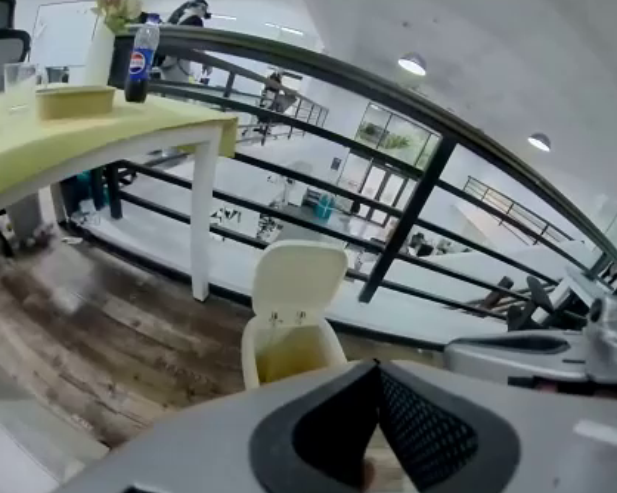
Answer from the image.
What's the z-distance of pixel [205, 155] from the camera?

Approx. 65.5 cm.

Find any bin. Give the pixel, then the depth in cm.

[294, 349], 62.6 cm

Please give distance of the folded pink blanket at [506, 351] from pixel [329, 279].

Folded pink blanket not found.

